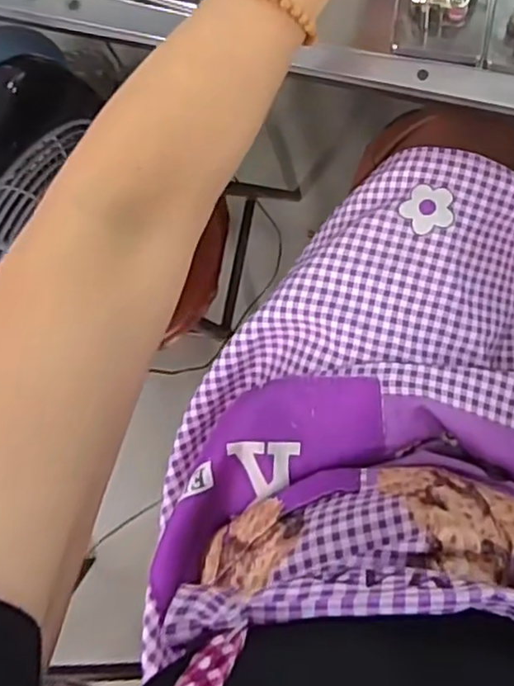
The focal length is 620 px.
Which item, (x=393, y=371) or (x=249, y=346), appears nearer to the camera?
(x=393, y=371)

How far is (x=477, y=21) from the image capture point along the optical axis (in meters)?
0.363

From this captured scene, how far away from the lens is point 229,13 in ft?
0.914

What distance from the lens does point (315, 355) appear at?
0.478 meters

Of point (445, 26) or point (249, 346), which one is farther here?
point (249, 346)

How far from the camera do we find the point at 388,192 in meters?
0.449

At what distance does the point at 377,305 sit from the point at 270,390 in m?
0.099

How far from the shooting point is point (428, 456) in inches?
18.07

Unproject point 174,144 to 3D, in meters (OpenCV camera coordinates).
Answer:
(-0.037, -0.091, 0.284)

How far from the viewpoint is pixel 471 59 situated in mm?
372

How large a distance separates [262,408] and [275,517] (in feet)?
0.235

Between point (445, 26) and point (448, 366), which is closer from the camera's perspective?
point (445, 26)

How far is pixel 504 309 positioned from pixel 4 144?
0.406 meters

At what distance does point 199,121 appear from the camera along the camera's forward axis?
0.286 m

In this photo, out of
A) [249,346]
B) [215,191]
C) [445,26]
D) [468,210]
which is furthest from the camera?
[249,346]

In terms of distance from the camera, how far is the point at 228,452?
47.6cm

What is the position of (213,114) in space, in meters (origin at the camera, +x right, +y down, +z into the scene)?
(-0.021, -0.108, 0.288)

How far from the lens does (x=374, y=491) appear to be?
42.1 centimetres

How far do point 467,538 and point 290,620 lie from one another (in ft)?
0.492

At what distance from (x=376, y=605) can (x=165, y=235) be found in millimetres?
168

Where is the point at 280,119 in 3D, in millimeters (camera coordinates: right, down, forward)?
(43, -425, 1143)

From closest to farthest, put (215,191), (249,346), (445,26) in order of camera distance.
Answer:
(215,191) < (445,26) < (249,346)

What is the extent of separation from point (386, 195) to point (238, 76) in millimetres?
194
